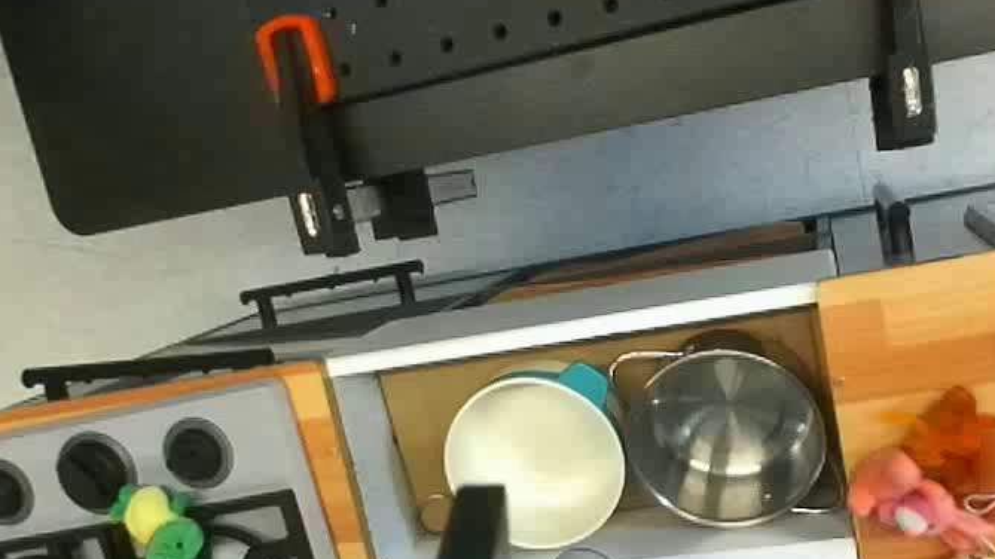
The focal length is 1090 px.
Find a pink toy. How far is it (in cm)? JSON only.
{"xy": [910, 506], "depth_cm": 62.5}
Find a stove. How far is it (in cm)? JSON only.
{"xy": [18, 486], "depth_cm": 76.2}
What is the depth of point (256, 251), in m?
1.341
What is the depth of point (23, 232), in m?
1.389
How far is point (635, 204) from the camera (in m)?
1.240
